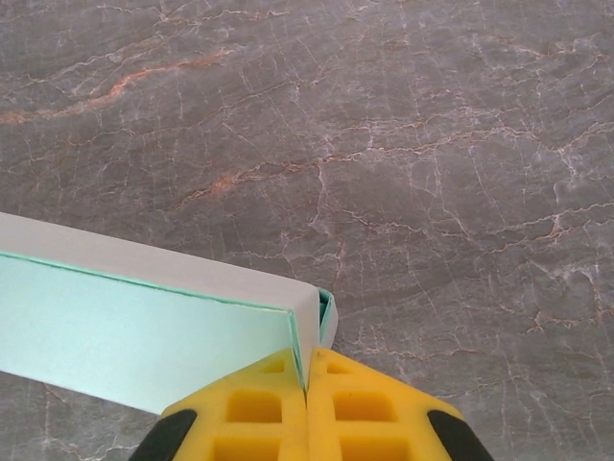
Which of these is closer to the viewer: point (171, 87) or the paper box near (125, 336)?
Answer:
paper box near (125, 336)
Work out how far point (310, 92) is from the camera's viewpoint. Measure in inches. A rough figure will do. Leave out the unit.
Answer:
10
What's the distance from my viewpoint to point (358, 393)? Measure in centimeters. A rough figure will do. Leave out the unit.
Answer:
7
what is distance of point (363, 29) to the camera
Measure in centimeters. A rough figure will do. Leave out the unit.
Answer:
27
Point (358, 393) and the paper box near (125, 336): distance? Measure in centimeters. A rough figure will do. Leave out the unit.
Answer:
6
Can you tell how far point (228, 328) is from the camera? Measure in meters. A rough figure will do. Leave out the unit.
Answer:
0.09
